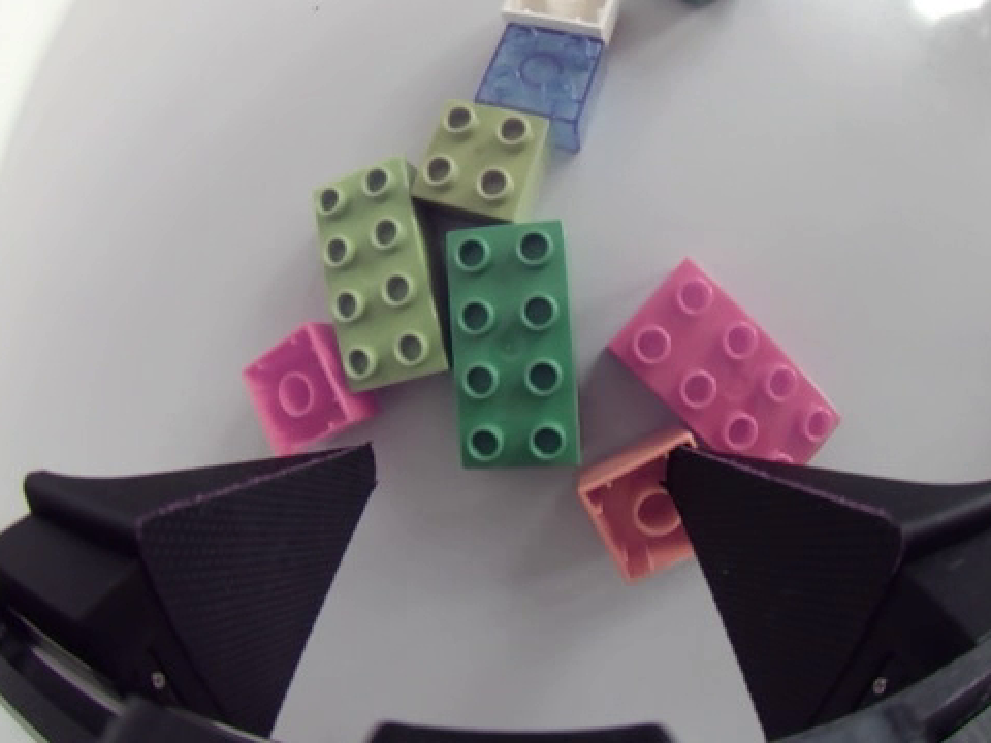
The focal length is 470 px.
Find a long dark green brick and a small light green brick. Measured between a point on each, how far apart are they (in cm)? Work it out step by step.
Long dark green brick: at (510, 339), depth ≈ 11.6 cm
Small light green brick: at (484, 159), depth ≈ 11.9 cm
Difference in the image plane ≈ 4.8 cm
Depth difference = 11.9 − 11.6 = 0.3 cm
Total distance = √(difference in the image plane² + depth difference²) = √(4.8² + 0.3²) = 4.8 cm
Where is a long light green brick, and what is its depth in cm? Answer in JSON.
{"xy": [378, 273], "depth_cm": 12.3}
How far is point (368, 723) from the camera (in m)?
0.146
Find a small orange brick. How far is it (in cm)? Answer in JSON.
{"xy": [632, 498], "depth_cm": 11.4}
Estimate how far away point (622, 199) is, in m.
0.132
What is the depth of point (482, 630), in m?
0.138
